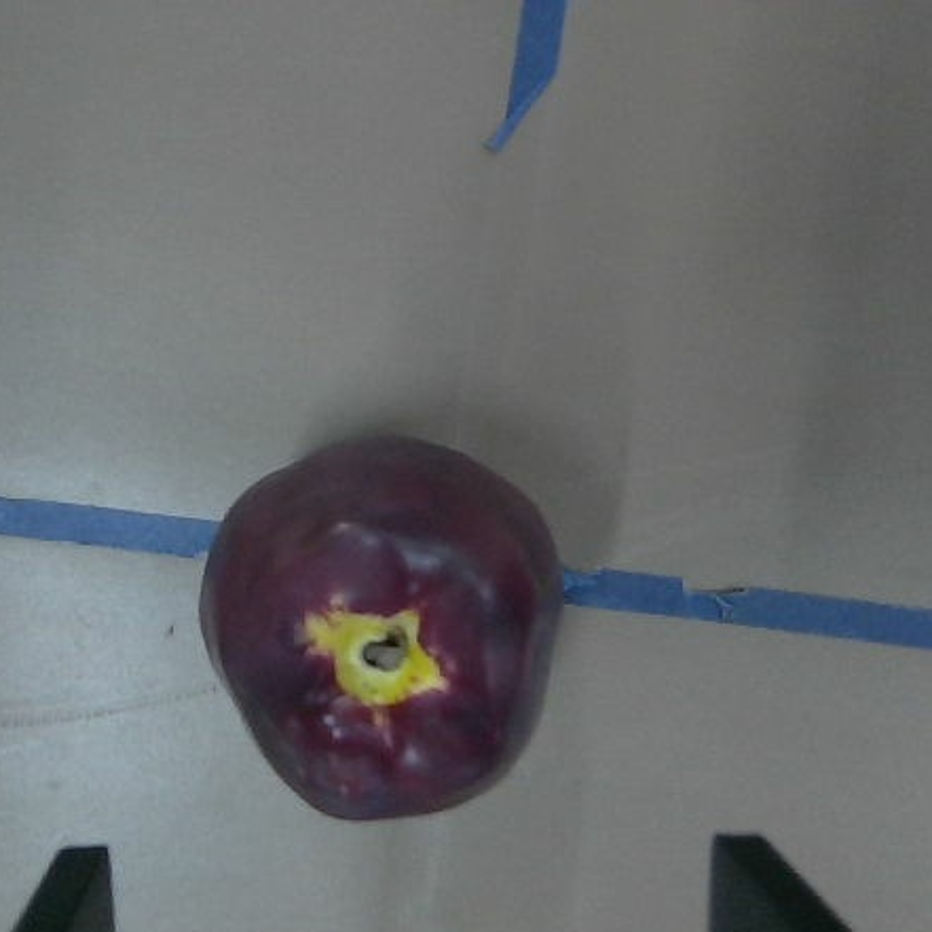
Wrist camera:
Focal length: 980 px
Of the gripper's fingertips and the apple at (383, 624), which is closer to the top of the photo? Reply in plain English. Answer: The apple at (383, 624) is closer to the top edge than the gripper's fingertips.
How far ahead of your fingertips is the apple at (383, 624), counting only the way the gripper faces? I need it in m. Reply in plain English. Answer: Around 0.016 m forward.
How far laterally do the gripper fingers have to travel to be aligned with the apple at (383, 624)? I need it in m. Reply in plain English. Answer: 0.003 m left, more or less.
